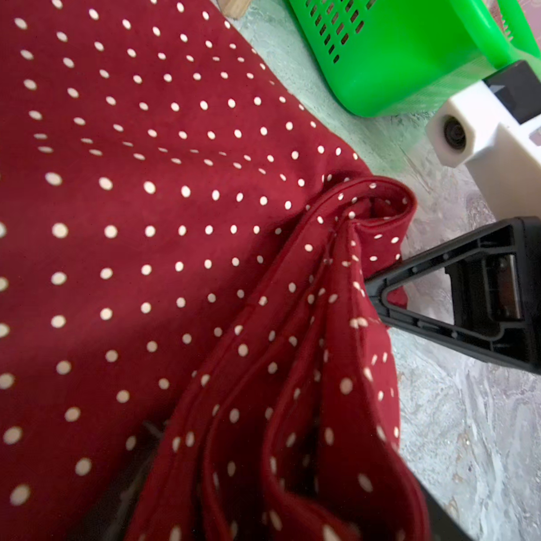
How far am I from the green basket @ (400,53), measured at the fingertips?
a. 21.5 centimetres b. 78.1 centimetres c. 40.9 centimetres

a.

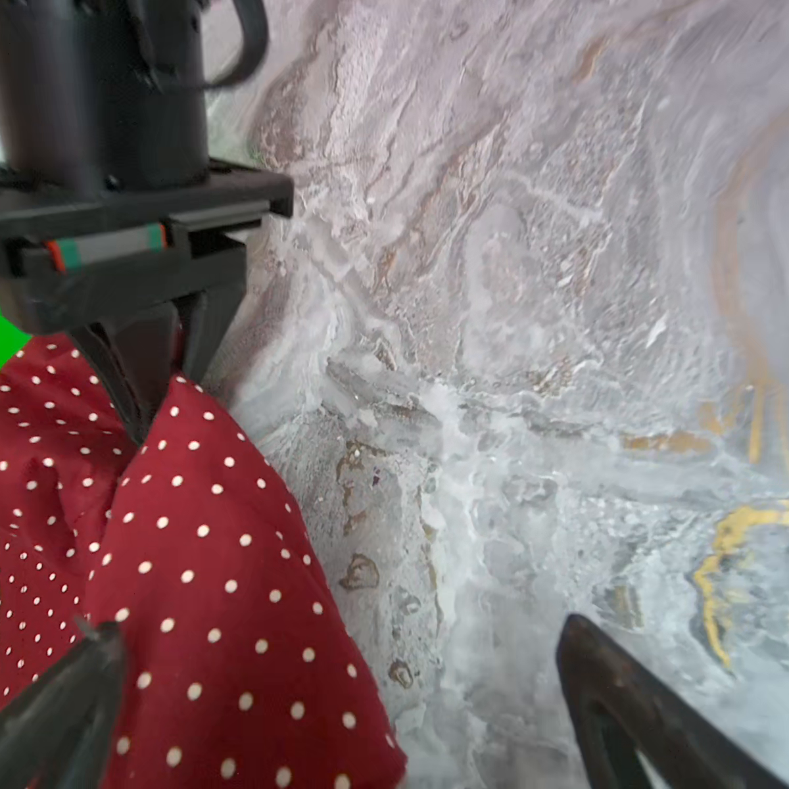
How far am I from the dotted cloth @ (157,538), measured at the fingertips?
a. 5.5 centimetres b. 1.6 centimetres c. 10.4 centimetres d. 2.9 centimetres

a.

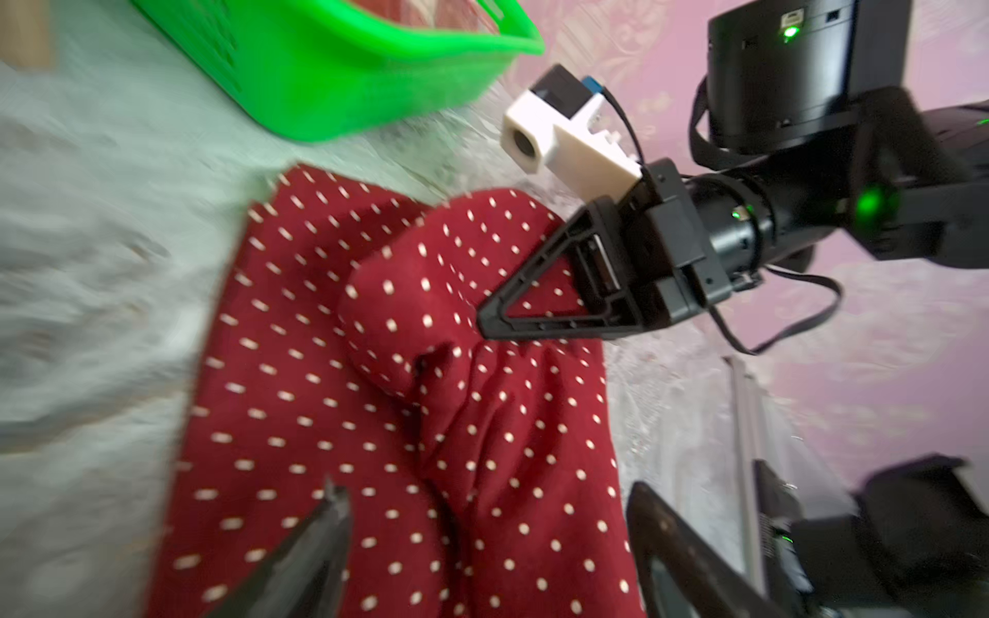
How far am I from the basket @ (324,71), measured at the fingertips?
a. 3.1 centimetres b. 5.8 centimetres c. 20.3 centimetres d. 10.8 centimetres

c.

